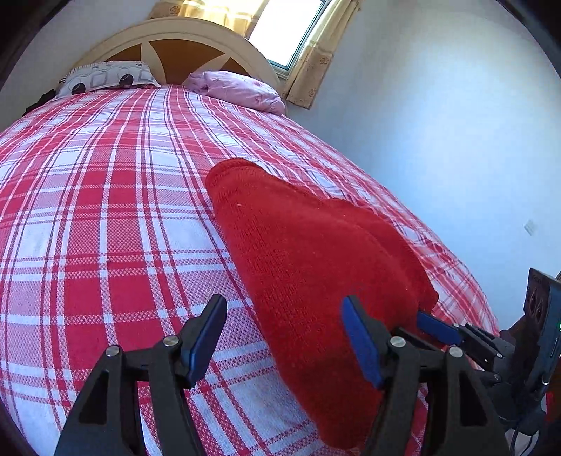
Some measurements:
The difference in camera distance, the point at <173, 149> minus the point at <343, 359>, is 0.20 meters.
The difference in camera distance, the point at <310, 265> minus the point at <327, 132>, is -1.92 meters.
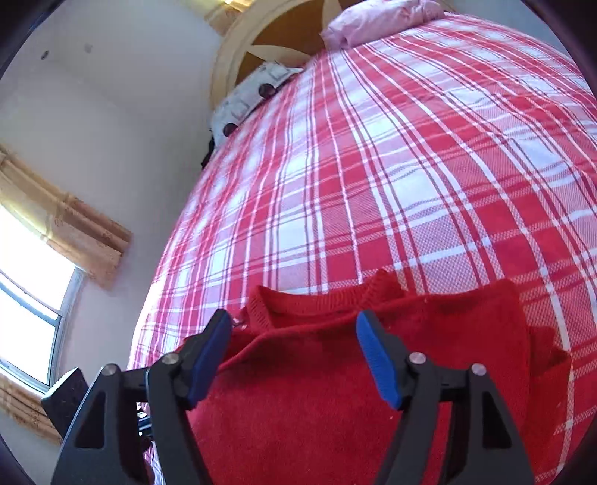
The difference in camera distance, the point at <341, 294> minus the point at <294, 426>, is 0.05 meters.
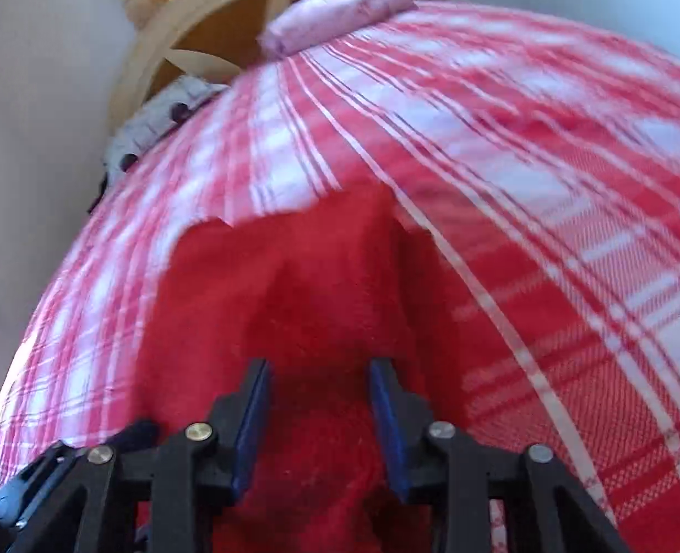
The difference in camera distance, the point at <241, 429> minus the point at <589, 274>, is -0.07 meters.
